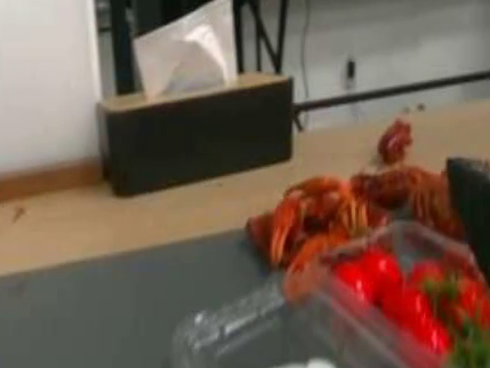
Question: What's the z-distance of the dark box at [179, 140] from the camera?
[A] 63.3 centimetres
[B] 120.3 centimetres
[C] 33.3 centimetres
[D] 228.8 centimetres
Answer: [A] 63.3 centimetres

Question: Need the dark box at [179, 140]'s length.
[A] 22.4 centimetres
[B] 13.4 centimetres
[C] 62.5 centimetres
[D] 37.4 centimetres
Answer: [A] 22.4 centimetres

